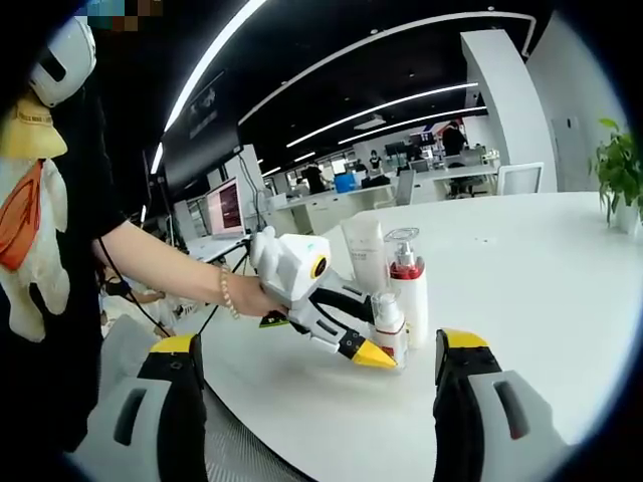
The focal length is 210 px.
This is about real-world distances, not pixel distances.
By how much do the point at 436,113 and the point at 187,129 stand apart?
6068 millimetres

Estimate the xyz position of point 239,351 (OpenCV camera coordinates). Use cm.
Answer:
(-15.3, 21.4, 35.4)

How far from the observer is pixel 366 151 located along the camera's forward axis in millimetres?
5448

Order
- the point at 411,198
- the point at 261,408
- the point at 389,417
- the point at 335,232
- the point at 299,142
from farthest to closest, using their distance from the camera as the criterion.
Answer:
the point at 299,142 > the point at 411,198 > the point at 335,232 > the point at 261,408 > the point at 389,417

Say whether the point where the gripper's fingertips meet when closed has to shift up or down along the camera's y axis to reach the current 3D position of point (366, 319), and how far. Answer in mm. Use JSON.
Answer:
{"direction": "down", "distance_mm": 41}

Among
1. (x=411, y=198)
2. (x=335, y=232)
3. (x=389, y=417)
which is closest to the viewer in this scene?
(x=389, y=417)

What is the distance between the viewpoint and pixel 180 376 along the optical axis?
6.0cm

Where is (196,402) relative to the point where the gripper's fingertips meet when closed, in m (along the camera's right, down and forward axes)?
(-0.057, 0.004, -0.075)

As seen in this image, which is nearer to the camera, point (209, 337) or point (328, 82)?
point (209, 337)

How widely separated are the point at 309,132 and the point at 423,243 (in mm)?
5091

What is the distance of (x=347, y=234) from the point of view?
0.894 feet

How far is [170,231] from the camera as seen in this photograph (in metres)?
1.309

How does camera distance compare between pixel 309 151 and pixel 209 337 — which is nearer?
pixel 209 337

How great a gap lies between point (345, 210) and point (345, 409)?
284.8 centimetres

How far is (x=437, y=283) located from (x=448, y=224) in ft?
1.240

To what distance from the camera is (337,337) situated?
21.0cm

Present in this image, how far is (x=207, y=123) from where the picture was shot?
2.102ft

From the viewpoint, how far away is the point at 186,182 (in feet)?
2.643

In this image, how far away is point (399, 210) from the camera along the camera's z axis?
3.477ft

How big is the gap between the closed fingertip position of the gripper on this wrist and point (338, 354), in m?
0.203

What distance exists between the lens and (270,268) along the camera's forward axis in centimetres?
20.6

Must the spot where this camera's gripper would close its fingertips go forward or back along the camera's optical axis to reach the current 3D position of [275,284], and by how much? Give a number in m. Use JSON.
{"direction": "forward", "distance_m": 0.086}

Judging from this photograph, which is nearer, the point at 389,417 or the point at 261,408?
the point at 389,417

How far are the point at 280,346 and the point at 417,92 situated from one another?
5241 millimetres

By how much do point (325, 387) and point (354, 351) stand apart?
3.65 inches

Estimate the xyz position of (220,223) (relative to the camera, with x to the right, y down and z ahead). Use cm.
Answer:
(-45.0, -8.6, 90.3)

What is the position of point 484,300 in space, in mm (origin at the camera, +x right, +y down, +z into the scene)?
(283, 100, 270)
